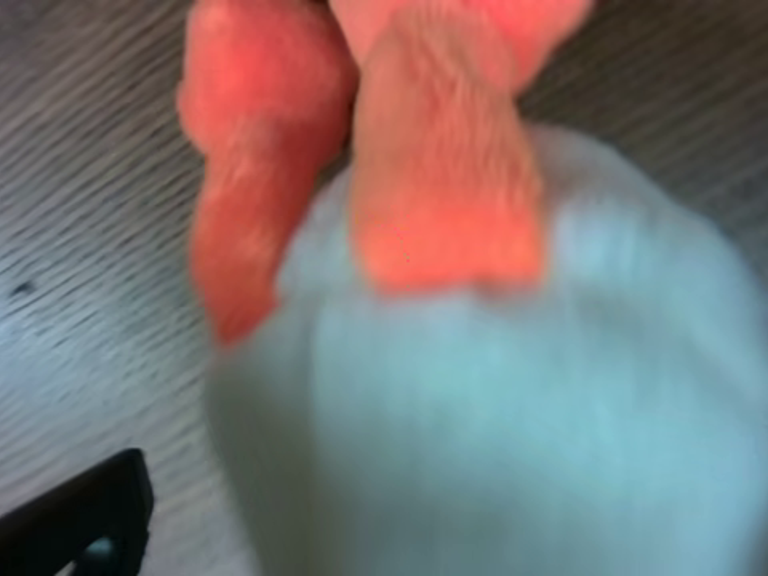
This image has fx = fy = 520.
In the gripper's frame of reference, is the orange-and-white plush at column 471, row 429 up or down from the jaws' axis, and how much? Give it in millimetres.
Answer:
up 29
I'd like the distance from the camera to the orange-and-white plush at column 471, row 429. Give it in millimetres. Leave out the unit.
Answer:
64
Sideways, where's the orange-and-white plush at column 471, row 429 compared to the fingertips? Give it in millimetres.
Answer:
right 8
